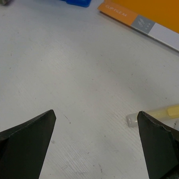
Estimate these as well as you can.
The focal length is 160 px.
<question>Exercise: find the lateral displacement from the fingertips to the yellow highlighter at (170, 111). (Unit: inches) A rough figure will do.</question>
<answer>5 inches right or so.</answer>
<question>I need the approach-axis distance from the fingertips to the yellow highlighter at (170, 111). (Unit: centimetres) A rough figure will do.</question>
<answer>Looks like 8 centimetres.</answer>
